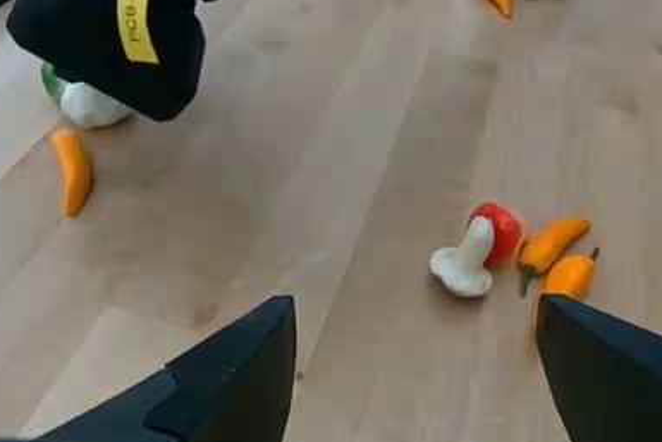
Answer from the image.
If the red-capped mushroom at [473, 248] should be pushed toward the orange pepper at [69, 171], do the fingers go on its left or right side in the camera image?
right

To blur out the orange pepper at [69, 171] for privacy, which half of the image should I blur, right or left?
left

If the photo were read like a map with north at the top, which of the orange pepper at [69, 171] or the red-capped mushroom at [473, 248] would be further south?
the red-capped mushroom

